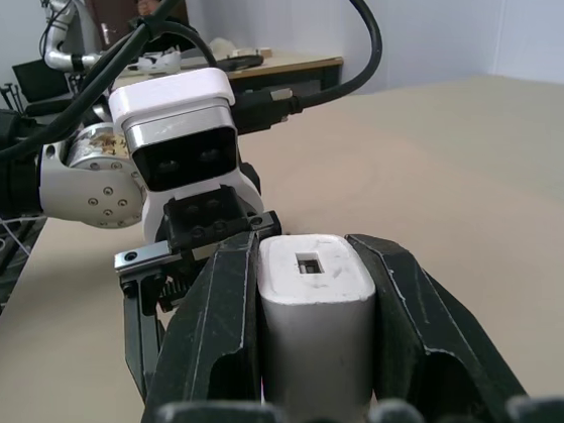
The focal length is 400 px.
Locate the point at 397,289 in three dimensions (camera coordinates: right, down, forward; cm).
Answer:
(2.0, 1.3, 6.9)

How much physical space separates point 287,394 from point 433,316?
1.24 inches

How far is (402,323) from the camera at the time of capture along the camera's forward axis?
6.4cm

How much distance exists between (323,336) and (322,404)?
16 millimetres

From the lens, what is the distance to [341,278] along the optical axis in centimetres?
7.7

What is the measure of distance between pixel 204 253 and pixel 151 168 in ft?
0.139

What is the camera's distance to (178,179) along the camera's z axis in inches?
7.06

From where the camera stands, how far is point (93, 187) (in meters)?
0.251

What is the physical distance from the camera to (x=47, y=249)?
32.8 centimetres

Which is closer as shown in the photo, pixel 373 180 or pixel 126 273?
pixel 126 273

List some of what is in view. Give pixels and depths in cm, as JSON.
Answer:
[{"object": "white charger", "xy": [317, 311], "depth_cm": 7.0}]

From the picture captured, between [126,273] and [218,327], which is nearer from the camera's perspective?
[218,327]

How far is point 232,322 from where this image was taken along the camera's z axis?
2.41 inches

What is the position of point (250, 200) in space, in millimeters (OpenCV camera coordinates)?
(-16, -6, 208)

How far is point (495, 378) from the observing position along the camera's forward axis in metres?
0.059

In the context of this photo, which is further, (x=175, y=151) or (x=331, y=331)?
(x=175, y=151)

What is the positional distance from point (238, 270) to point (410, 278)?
31mm

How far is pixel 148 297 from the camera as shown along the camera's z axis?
0.160 m
